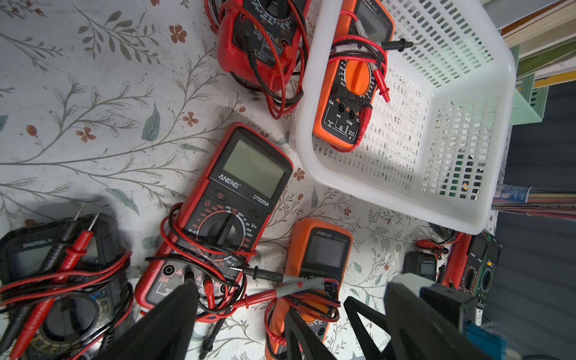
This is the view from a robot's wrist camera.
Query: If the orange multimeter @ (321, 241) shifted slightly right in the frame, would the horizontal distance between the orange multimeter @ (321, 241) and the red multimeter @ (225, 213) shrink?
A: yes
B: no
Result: B
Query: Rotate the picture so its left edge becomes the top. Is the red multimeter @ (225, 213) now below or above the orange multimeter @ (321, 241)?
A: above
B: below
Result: A
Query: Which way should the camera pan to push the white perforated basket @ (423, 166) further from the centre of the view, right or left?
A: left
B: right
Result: A
